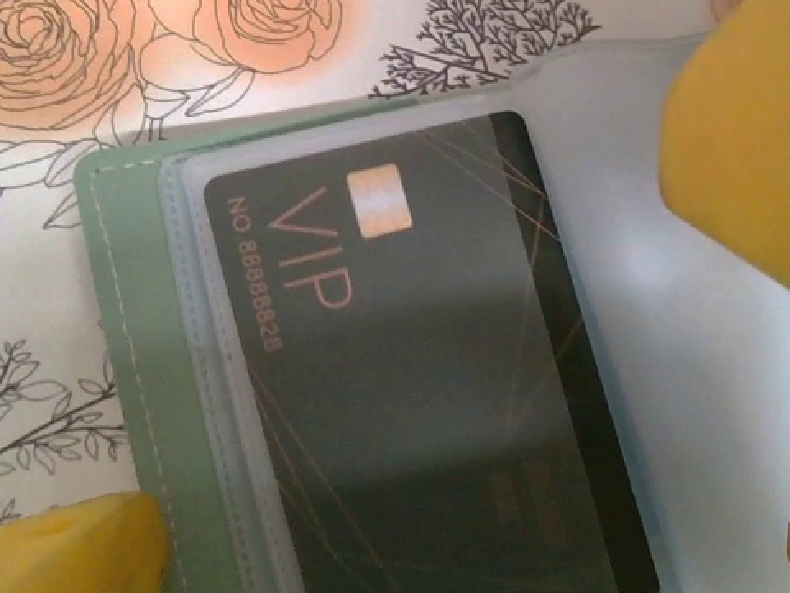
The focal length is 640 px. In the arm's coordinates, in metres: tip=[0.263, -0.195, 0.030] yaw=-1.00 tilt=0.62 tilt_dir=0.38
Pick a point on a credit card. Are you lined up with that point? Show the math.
Credit card: pixel (465, 524)
Going straight down, the gripper lands at: (477, 511)
Offset right in the picture ≈ -0.001 m
Offset up in the picture ≈ -0.002 m
Picture right, in the arm's axes = (cos(yaw), sin(yaw)) = (cos(-1.00), sin(-1.00)) = (0.540, -0.841)
Picture up, in the arm's axes = (-sin(yaw), cos(yaw)) = (0.841, 0.540)
Move = offset right × picture right + offset up × picture up = -0.001 × (0.540, -0.841) + (-0.002) × (0.841, 0.540) = (-0.002, 0.000) m
New position = tip + move = (0.263, -0.195) + (-0.002, 0.000) = (0.261, -0.195) m
Length of the move = √((-0.002)² + 0.000²) = 0.002 m
Lined up (within 0.02 m)? 0.002 < 0.02, so yes
